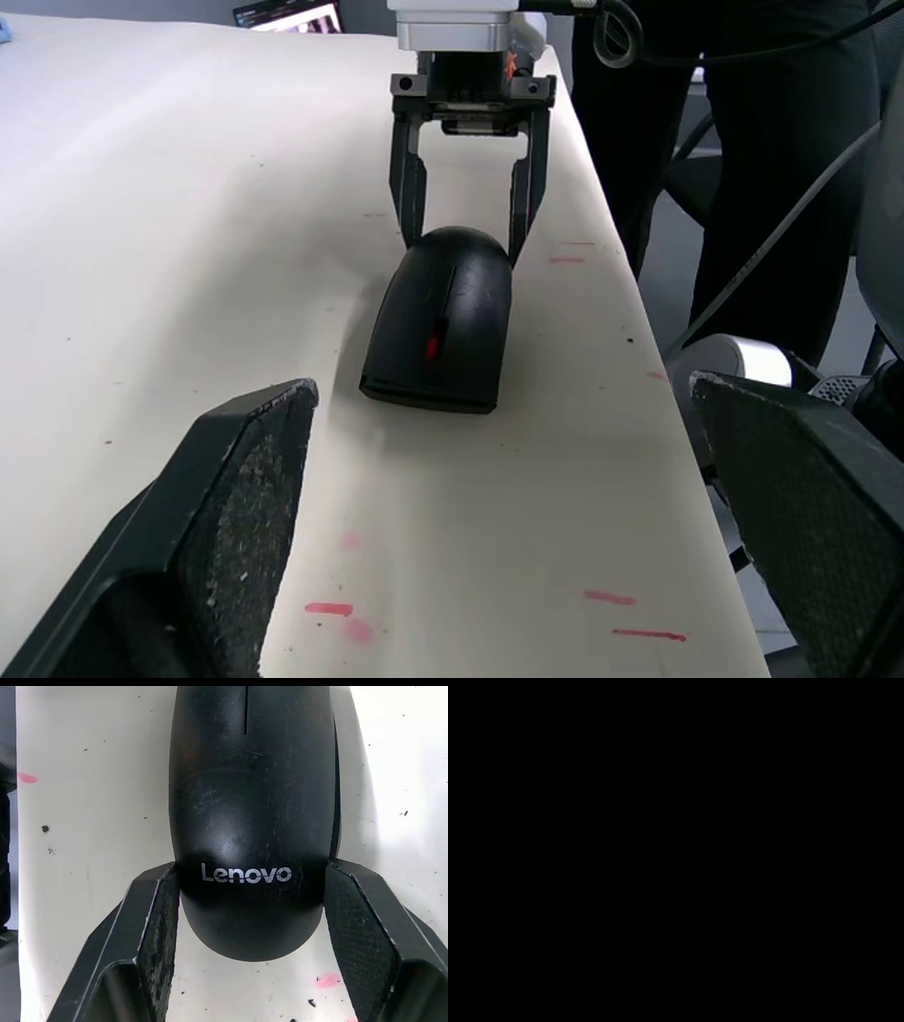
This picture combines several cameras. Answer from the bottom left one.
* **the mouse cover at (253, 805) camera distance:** 8.4 centimeters
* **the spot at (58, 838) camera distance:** 13.1 centimeters
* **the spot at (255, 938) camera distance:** 8.8 centimeters
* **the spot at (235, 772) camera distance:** 8.6 centimeters
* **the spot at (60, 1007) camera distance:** 5.1 centimeters
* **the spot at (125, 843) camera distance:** 12.8 centimeters
